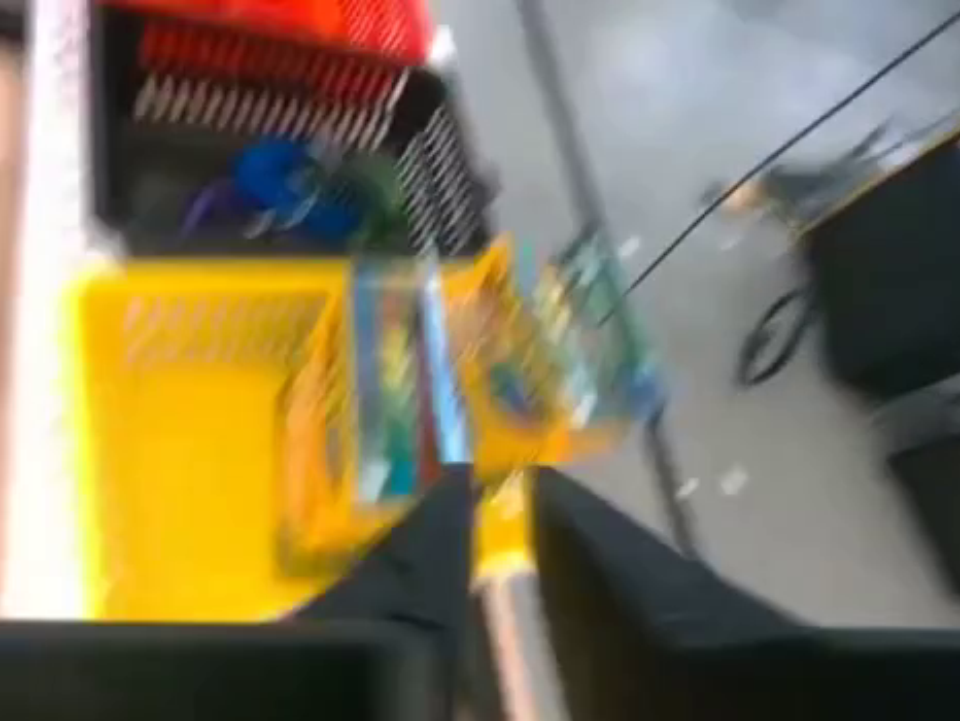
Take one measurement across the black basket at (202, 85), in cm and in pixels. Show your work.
Actual span ≈ 15.5 cm
Opposite edges: (93, 129), (461, 132)
Span in the image = √((461 − 93)² + (132 − 129)²) = 368 px
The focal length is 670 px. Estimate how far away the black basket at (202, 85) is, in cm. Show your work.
Distance = focal length × actual span / span in the image = 670 × 15.5 / 368 = 28.2 cm
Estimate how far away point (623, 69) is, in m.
2.35
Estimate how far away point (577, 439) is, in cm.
20.6
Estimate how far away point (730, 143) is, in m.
2.47
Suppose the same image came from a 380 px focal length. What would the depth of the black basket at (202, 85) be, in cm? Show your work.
Distance = focal length × actual span / span in the image = 380 × 15.5 / 368 = 16.0 cm
